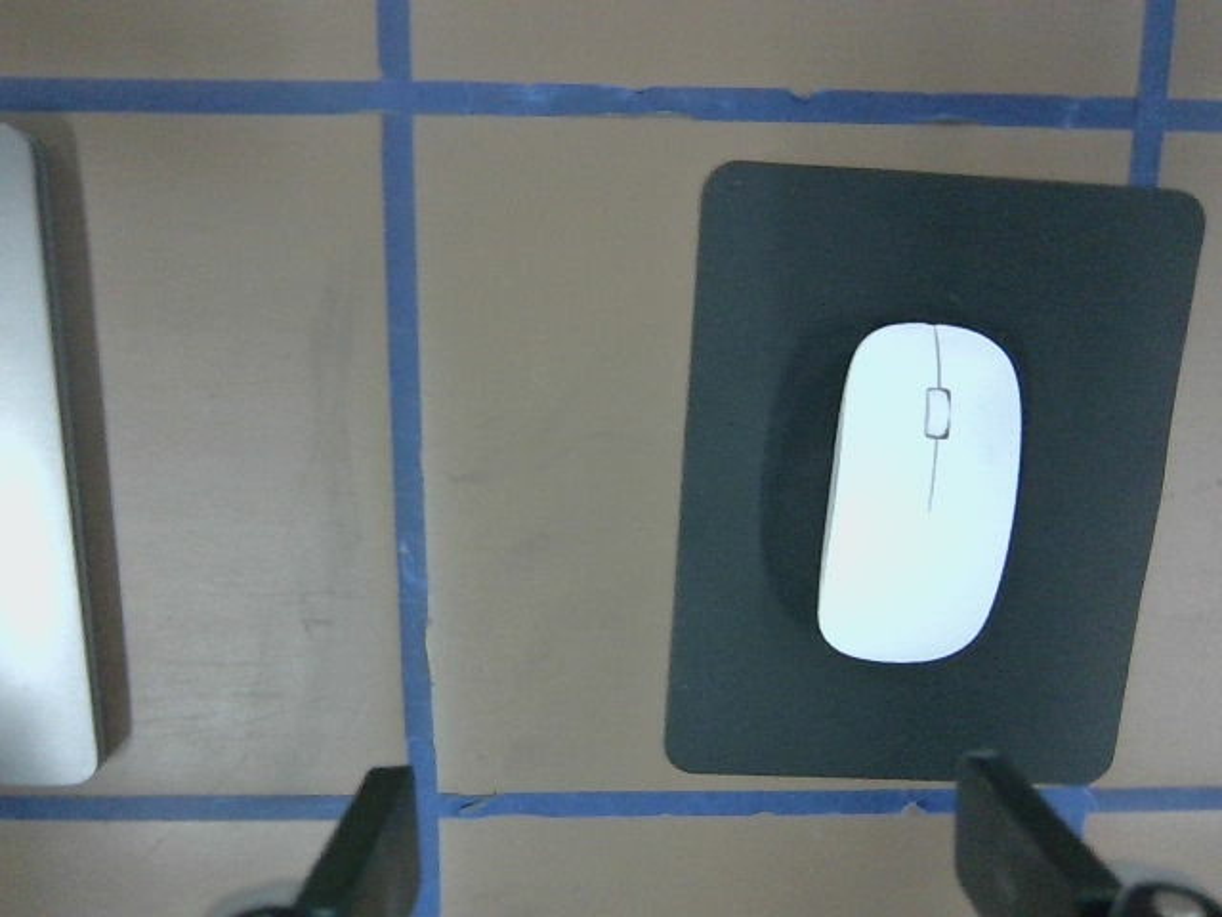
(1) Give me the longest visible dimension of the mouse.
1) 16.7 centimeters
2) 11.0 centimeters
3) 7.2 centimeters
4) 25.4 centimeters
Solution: 2
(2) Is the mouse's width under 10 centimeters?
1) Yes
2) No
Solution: 1
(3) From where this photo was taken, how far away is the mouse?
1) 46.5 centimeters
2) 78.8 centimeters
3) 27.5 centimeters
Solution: 3
